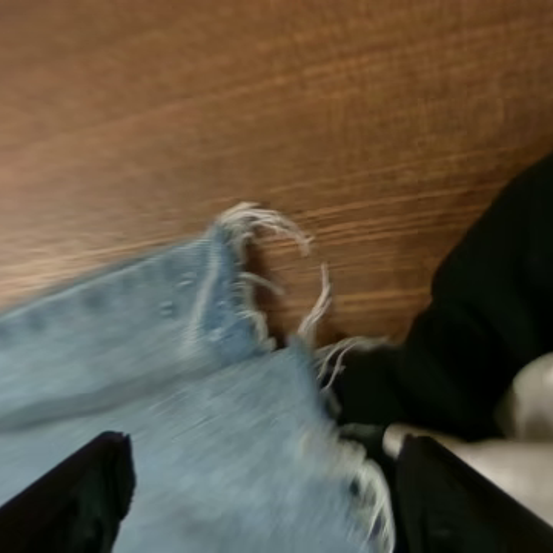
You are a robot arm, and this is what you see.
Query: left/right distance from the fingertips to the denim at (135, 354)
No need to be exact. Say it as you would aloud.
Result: Left four centimetres
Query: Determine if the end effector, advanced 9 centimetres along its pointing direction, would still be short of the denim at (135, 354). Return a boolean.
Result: False
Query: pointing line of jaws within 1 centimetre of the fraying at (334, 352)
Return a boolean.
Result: False
